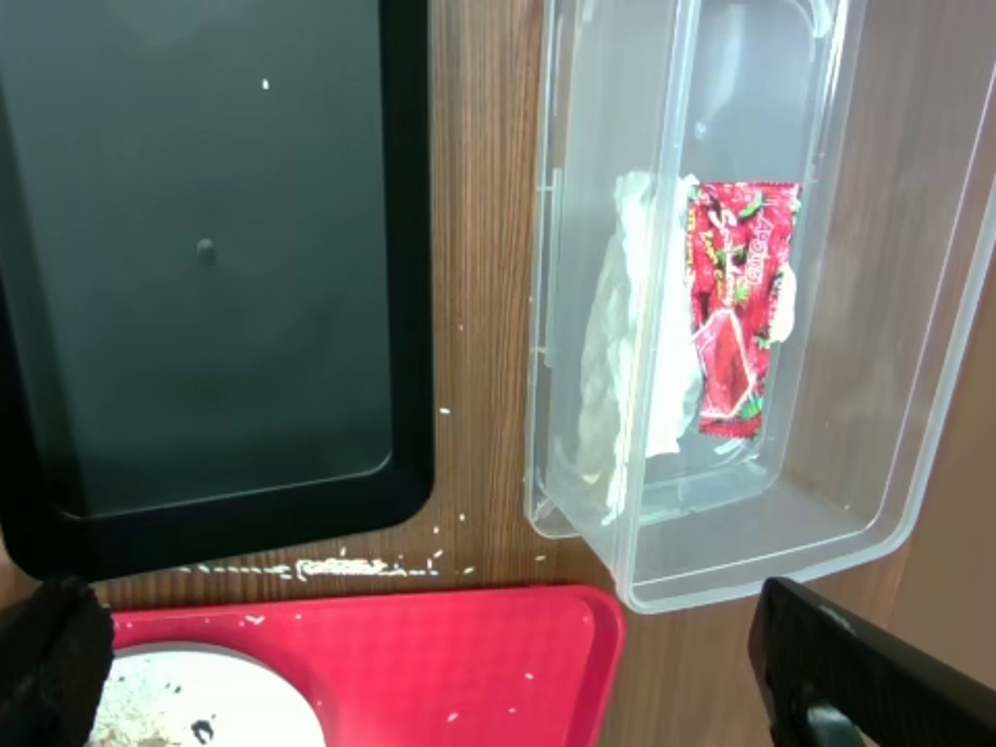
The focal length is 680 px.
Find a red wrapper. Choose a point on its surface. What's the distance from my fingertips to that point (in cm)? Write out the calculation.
Where the fingertips would meet: pixel (424, 613), depth ≈ 9.5 cm
Red wrapper: pixel (731, 301), depth ≈ 34.4 cm
Ahead = object depth - fingertip depth = 34.4 - 9.5 = 24.9 cm
Right of the fingertips ≈ 15.5 cm
Down from the fingertips ≈ -7.1 cm
Straight-line distance = sqrt(ahead^2 + right^2 + down^2) = sqrt(24.9^2 + 15.5^2 + (-7.1)^2) = 30.2 cm
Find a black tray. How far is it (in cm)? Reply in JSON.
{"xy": [183, 250], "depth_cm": 29.4}
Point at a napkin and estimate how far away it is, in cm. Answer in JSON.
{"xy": [627, 353], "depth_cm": 29.4}
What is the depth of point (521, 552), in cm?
41.0
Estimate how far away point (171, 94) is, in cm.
27.5
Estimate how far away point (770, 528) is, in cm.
38.5
